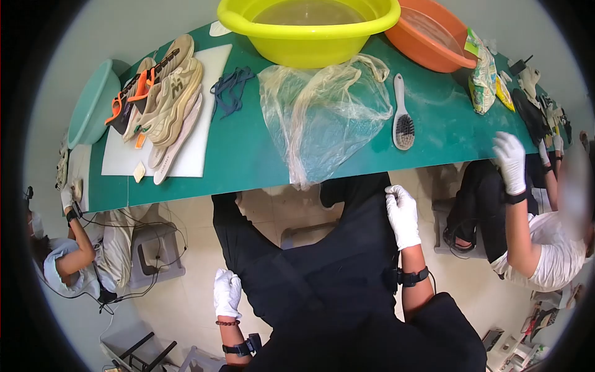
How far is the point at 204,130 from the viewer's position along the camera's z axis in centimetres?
35.4

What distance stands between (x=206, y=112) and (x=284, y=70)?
20.1 cm

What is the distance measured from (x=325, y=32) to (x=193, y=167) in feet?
1.174

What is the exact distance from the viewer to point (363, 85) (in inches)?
14.96

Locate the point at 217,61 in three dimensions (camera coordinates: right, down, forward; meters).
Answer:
(-0.246, -0.317, 0.369)

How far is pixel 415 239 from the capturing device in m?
0.377

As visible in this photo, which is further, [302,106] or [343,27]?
[302,106]

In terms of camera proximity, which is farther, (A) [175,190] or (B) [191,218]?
(B) [191,218]

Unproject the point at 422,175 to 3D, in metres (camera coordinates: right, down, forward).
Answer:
(0.693, -0.053, 1.062)

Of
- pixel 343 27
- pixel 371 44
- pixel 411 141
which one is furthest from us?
pixel 371 44

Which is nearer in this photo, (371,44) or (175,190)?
(175,190)

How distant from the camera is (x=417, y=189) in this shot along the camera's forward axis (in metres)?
1.073

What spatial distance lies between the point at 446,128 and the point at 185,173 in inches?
24.56

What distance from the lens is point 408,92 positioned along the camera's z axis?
38.3 centimetres

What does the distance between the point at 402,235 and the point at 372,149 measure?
200 millimetres

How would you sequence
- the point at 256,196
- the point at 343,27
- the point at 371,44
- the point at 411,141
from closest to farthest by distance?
1. the point at 343,27
2. the point at 411,141
3. the point at 371,44
4. the point at 256,196

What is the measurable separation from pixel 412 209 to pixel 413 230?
4.7 cm

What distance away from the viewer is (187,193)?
348mm

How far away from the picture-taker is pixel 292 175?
354 millimetres

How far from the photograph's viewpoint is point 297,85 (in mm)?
373

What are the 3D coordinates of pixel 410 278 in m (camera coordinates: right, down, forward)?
(0.224, 0.217, 0.353)

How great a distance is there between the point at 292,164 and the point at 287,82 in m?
0.191

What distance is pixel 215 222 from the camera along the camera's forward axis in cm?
59.2
